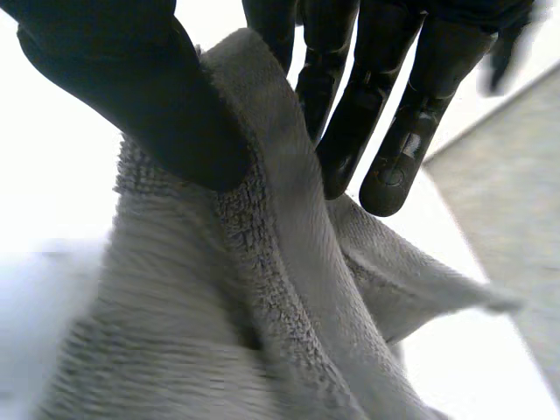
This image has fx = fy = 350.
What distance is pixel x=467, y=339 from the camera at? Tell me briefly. Roughly 44.4 cm.
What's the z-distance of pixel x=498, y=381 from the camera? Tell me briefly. About 43.3 cm from the camera.
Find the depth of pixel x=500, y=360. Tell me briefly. Estimated at 46.1 cm.
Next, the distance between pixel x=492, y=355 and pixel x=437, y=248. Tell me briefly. Estimated: 16.8 cm.
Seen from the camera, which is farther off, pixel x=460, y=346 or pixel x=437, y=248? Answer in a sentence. It's pixel x=437, y=248.
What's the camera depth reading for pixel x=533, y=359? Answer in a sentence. It's 51.1 cm away.
